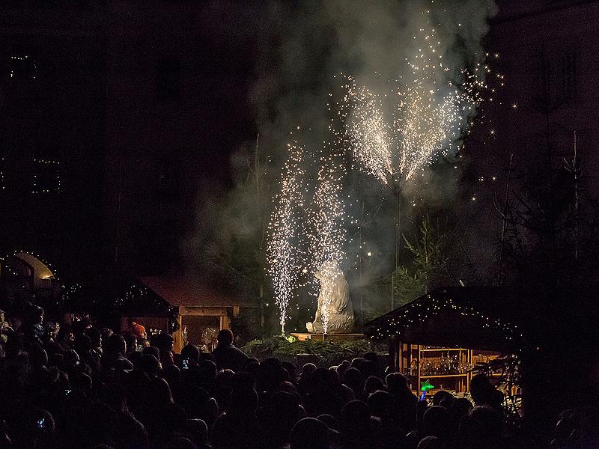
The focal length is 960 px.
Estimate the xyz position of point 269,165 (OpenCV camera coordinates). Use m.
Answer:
(-0.97, -1.89, 30.92)

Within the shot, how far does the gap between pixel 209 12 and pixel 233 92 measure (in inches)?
107

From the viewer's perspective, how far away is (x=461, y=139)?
29246 millimetres

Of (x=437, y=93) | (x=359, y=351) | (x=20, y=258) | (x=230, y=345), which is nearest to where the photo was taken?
(x=230, y=345)

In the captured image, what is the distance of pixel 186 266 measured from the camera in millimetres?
30528

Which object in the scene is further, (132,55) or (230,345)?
(132,55)

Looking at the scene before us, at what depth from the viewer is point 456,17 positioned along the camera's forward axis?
93.8 ft

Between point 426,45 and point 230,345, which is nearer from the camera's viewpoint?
point 230,345

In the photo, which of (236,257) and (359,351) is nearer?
(359,351)

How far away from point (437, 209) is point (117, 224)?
10.1 m

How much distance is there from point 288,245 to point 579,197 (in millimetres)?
16557

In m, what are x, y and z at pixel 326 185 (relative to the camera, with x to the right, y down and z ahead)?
(0.85, -1.26, 30.90)

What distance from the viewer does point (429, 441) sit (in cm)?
762

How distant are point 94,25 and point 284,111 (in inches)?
265

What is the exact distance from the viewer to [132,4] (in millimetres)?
31143

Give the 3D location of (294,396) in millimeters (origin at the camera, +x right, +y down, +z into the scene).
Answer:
(-44, 1552, 8695)

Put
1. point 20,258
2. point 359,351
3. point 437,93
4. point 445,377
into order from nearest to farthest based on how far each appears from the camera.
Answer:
point 445,377 < point 359,351 < point 437,93 < point 20,258

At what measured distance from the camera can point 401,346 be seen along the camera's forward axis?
15564 millimetres

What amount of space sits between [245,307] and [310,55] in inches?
369

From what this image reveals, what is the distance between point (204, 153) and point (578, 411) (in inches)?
936

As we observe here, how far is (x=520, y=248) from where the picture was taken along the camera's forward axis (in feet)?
42.3

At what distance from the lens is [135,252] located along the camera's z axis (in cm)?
3060

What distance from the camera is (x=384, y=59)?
27.8 m
